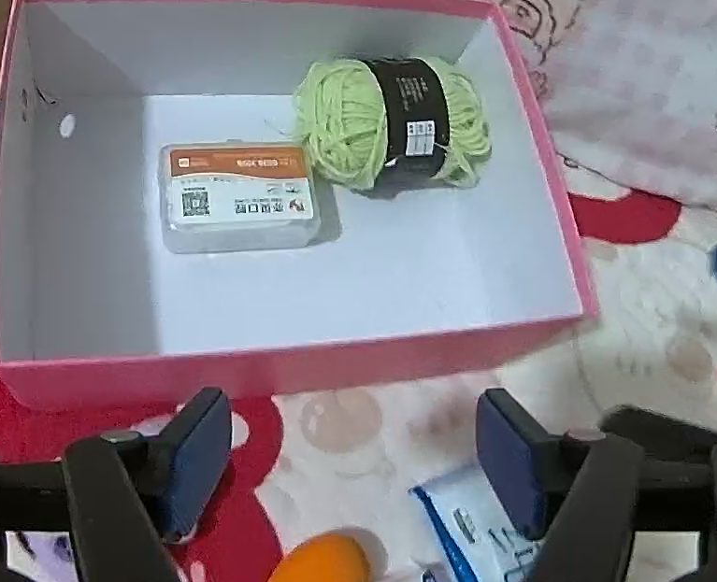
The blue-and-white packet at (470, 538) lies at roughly 36.6 cm from the camera.
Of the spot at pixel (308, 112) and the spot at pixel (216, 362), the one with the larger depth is the spot at pixel (308, 112).
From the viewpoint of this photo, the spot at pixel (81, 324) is 36.2 cm away.
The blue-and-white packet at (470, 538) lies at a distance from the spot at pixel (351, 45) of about 30.2 cm.
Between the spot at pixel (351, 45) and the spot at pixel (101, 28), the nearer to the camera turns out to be the spot at pixel (101, 28).
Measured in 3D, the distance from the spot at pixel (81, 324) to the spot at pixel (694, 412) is 41.2 cm.
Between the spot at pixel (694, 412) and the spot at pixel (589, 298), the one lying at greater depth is the spot at pixel (694, 412).
